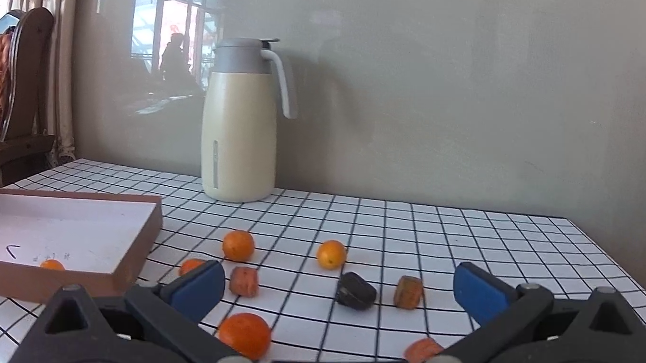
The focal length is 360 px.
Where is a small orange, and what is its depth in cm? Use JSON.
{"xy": [331, 253], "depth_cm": 40.4}
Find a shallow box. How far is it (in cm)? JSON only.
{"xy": [101, 238], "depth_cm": 39.5}
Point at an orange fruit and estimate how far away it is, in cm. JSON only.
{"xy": [247, 332], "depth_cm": 24.8}
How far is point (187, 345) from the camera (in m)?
0.06
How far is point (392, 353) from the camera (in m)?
0.28
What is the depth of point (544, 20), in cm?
56.1
